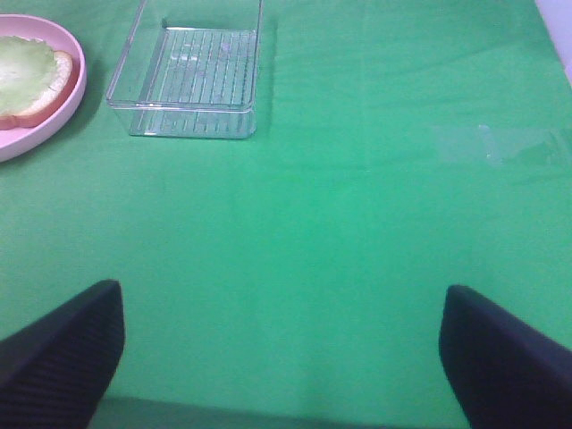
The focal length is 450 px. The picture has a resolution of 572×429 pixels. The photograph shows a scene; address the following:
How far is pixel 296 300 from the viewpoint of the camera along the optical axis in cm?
33.8

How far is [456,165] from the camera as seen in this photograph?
1.350 ft

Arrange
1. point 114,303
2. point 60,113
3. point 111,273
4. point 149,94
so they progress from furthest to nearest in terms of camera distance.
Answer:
point 149,94 → point 60,113 → point 111,273 → point 114,303

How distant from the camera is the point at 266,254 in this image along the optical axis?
0.360 metres

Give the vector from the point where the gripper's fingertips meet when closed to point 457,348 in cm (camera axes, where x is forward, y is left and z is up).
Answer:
(-0.7, -4.3, -0.6)

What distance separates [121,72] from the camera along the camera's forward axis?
0.423m

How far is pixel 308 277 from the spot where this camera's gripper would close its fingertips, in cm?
23.1

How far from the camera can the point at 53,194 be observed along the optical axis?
0.393 metres

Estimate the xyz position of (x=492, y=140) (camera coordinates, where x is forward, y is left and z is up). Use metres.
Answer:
(0.428, -0.196, 0.055)

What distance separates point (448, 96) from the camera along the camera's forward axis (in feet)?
1.522

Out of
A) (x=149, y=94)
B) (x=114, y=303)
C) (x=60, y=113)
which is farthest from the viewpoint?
(x=149, y=94)

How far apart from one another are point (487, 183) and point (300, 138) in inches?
6.84

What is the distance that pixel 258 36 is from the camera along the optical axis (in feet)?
1.685

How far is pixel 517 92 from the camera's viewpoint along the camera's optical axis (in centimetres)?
46.6

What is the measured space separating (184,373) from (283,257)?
111mm

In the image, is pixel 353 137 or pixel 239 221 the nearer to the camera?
pixel 239 221

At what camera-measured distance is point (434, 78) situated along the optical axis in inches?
18.86

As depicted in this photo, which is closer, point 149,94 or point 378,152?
point 378,152

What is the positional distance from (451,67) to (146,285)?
384 millimetres

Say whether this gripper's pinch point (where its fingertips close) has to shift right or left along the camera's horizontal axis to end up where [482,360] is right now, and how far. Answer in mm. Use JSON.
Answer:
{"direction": "right", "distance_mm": 44}

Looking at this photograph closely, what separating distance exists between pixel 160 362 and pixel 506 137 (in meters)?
0.364

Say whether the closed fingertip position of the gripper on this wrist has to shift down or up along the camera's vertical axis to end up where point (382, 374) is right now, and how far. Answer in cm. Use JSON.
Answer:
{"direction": "down", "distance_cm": 8.9}

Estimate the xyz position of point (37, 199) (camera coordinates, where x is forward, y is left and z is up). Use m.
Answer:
(0.390, 0.214, -0.001)

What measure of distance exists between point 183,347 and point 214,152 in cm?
18.0

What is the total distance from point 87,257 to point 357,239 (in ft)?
0.713

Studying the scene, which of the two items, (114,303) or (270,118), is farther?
(270,118)

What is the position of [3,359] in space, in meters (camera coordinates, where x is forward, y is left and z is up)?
(0.077, 0.048, -0.028)
